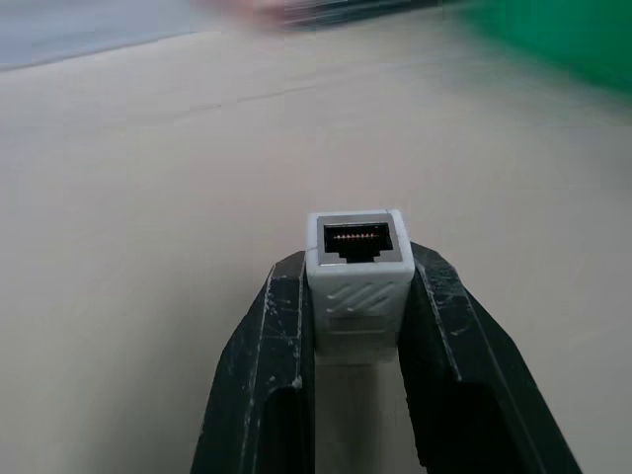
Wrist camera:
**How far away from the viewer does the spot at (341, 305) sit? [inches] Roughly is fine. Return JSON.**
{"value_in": 3}

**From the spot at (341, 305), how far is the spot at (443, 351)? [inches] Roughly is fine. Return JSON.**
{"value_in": 1}

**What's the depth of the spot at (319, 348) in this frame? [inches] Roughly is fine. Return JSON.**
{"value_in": 3}

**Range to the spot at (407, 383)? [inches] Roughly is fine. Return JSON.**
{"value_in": 3}

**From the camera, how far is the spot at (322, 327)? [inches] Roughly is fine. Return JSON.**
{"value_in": 3}

